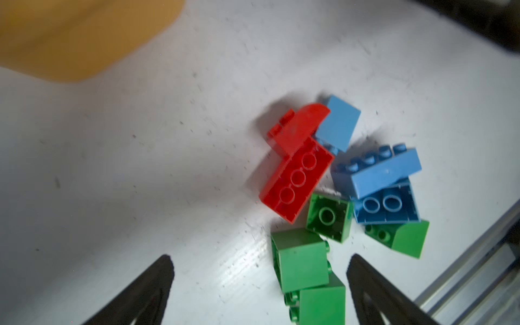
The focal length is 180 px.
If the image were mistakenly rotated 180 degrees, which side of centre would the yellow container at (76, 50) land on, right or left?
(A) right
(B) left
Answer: (A)
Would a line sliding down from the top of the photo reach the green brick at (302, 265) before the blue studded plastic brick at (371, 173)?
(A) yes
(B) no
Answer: (B)
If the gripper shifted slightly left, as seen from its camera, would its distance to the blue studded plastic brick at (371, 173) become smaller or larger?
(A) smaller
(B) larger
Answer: (B)
